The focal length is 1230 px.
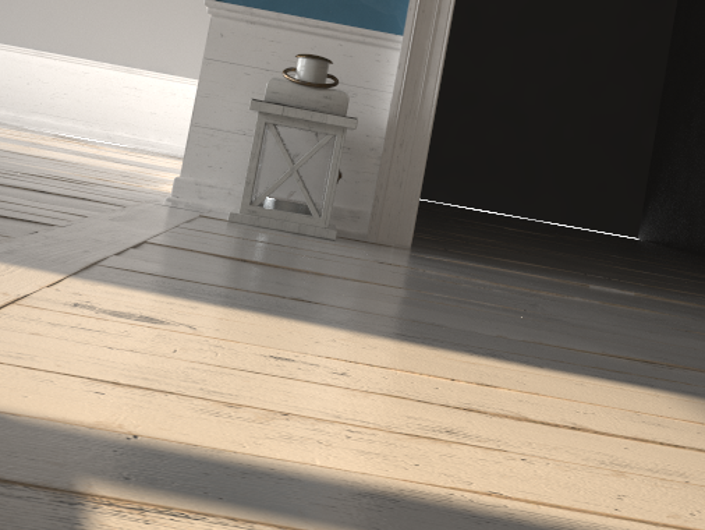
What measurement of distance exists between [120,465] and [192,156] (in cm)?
280

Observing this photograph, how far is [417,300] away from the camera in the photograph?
2166 millimetres

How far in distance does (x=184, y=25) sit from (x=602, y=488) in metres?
8.82

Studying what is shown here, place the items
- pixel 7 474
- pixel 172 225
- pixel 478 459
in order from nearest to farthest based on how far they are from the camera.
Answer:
pixel 7 474 → pixel 478 459 → pixel 172 225

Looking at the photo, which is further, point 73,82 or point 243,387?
point 73,82

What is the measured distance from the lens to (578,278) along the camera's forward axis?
139 inches

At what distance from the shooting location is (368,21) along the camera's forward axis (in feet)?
11.7

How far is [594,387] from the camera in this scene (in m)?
1.53

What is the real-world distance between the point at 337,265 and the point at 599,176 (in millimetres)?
7345

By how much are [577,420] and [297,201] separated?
6.77ft

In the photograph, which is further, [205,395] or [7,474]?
[205,395]

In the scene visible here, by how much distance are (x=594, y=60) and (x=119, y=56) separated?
3.71 metres

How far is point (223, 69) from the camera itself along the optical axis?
355 cm

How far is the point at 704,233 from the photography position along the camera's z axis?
26.2 feet

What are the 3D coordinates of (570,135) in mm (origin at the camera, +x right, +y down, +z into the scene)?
(1710, -1001, 9578)

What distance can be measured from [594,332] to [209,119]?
5.65 feet

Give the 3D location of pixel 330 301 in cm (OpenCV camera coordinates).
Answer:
(-3, 5, 190)

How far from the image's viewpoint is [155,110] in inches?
374

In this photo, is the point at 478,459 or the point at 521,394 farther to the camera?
the point at 521,394

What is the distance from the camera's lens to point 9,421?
889mm

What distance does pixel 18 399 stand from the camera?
0.96 metres

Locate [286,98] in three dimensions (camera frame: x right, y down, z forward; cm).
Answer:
(-18, -44, 325)

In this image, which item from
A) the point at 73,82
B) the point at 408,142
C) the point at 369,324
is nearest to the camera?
the point at 369,324
